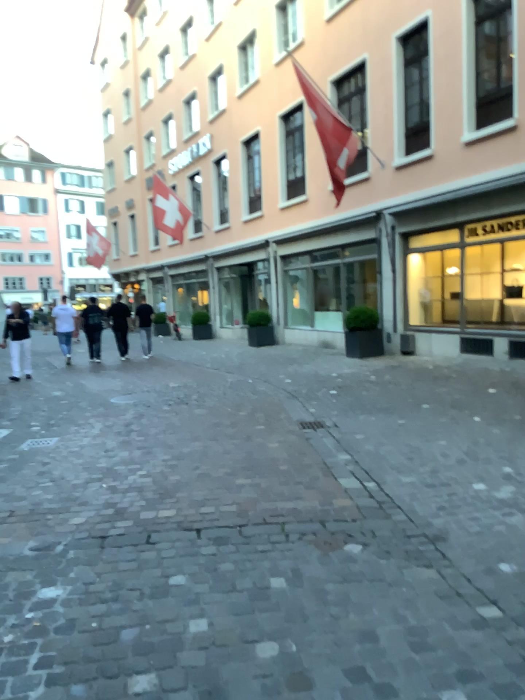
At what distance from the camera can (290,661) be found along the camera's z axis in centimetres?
209

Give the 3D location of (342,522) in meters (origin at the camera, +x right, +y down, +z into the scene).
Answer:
(0.48, 1.07, 3.41)

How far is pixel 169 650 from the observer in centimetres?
216

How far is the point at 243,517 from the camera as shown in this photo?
3512 mm

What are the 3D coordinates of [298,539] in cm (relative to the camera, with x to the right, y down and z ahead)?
(20, 109, 318)

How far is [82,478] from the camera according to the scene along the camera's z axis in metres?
4.45

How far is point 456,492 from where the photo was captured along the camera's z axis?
381cm

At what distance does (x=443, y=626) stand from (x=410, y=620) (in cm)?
13

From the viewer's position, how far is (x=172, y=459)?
4.82m

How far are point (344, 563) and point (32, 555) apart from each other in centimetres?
168

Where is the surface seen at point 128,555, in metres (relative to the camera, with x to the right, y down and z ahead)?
(-0.70, 1.12, 3.01)

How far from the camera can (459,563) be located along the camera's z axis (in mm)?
2842

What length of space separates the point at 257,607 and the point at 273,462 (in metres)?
2.20

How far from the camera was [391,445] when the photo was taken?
4.87 meters

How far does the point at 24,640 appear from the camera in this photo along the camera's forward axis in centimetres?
227
